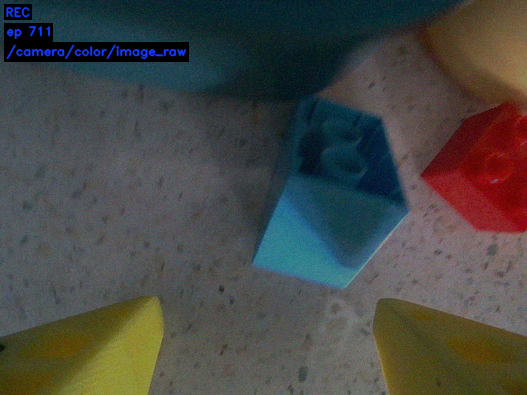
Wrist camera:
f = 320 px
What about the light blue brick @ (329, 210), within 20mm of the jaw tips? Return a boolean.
False

